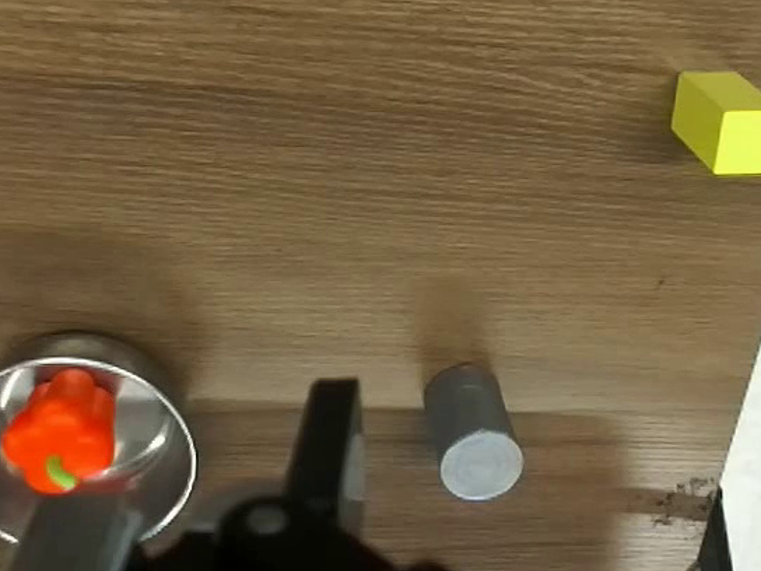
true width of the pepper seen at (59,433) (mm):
54
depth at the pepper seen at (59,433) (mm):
486
